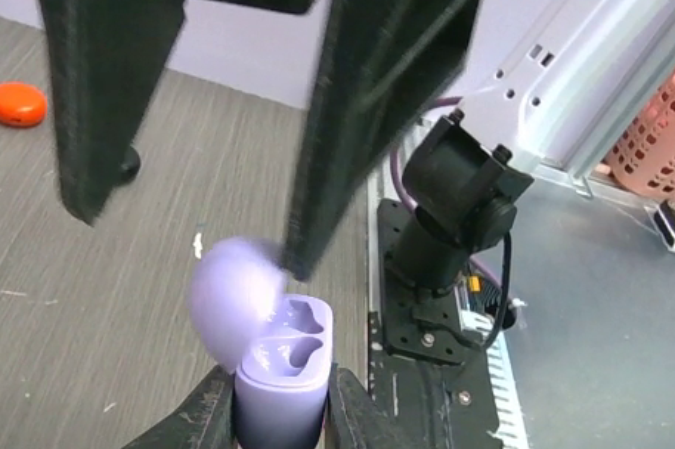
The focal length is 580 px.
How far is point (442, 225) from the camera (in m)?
0.45
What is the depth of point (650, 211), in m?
0.76
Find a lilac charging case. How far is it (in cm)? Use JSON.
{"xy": [281, 378], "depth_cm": 11.8}
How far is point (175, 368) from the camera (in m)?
0.40
